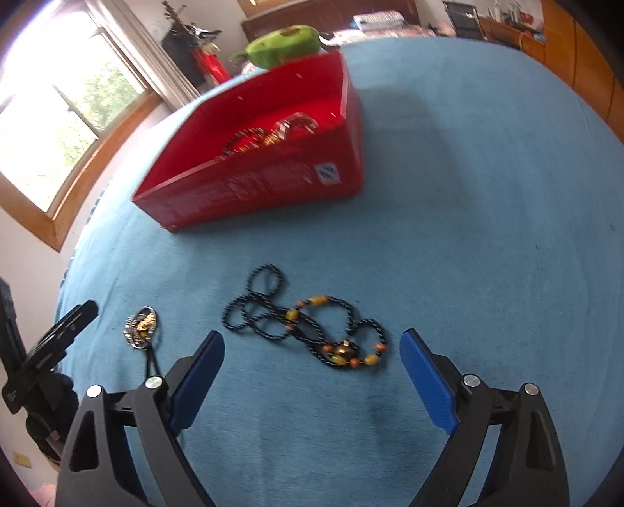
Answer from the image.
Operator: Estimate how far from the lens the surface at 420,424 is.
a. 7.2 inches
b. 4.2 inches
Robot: b
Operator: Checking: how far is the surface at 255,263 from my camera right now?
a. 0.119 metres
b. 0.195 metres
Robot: b
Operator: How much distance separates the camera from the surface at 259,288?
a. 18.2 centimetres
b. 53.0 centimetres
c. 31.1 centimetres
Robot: a
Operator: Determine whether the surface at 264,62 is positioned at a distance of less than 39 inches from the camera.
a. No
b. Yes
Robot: b
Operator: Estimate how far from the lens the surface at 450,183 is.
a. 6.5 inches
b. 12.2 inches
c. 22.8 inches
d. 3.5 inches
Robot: a
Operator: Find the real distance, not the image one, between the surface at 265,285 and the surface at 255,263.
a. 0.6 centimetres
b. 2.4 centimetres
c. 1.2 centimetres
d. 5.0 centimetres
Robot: b
